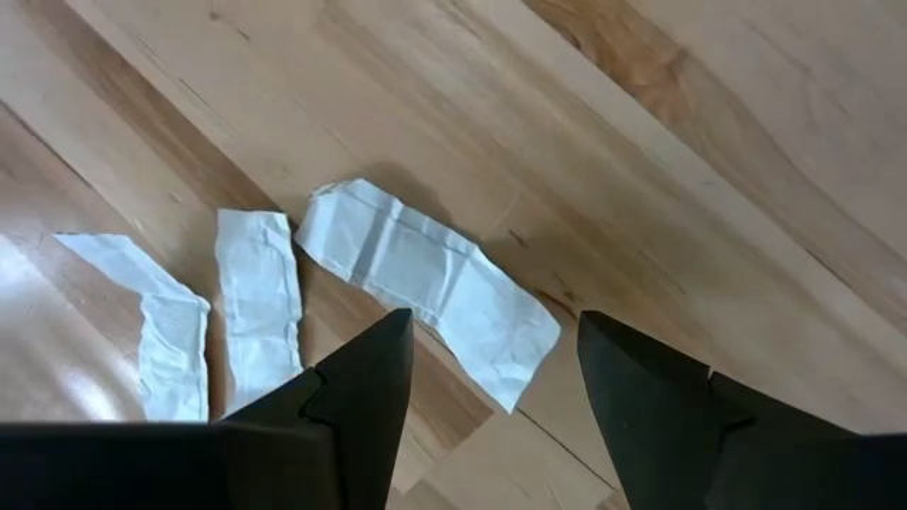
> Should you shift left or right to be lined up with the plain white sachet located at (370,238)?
left
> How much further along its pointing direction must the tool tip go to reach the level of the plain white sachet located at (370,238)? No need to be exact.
0.03 m
